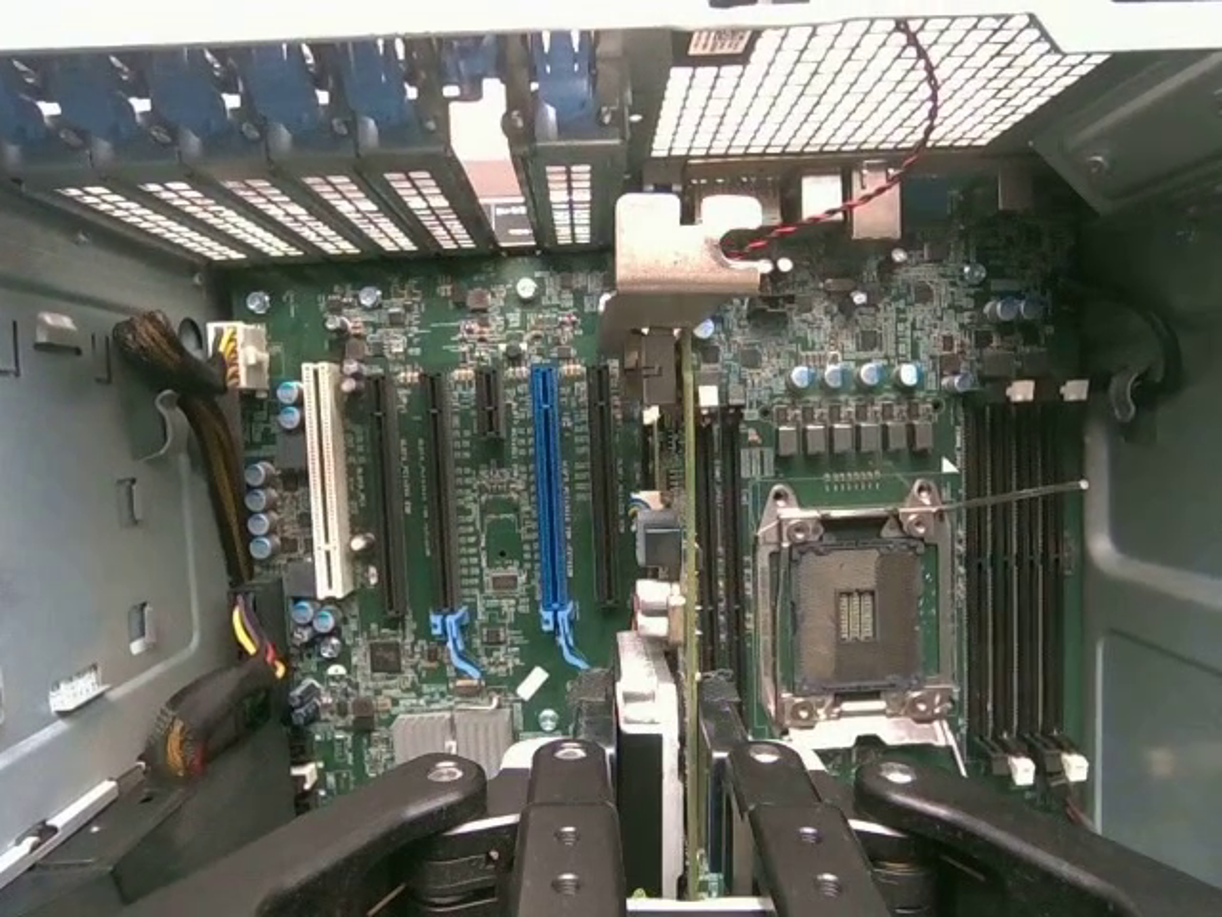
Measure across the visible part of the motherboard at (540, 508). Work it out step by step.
Actual size ≈ 30.7 cm
Endpoints: (249, 524), (1059, 480)
Apparent size = √((1059 − 249)² + (524 − 480)²) = 811 px
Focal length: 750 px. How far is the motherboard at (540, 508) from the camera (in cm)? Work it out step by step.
Depth = focal length × actual size ÷ apparent size = 750 × 30.7 ÷ 811 = 28.4 cm
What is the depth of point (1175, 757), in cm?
25.3
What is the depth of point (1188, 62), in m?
0.18
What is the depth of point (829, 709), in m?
0.29
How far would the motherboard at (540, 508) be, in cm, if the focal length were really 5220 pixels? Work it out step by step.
Depth = focal length × actual size ÷ apparent size = 5220 × 30.7 ÷ 811 = 197.6 cm
